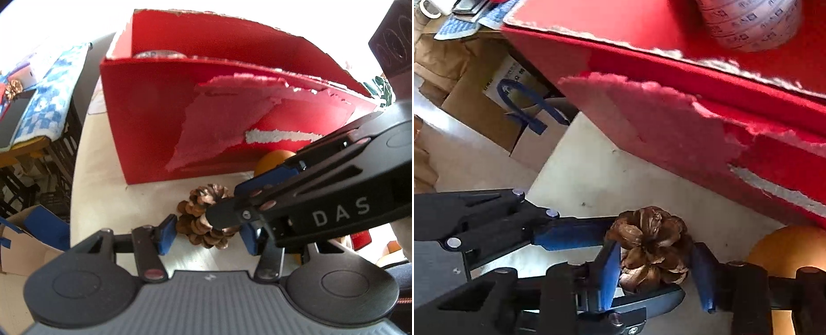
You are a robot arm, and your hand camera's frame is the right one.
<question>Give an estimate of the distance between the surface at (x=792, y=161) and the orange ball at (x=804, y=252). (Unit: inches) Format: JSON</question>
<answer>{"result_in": 2.0}</answer>
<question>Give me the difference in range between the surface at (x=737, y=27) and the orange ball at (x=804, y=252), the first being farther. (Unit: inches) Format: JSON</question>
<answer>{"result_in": 3.4}</answer>
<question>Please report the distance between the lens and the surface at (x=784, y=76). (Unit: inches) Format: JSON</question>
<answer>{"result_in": 8.0}</answer>
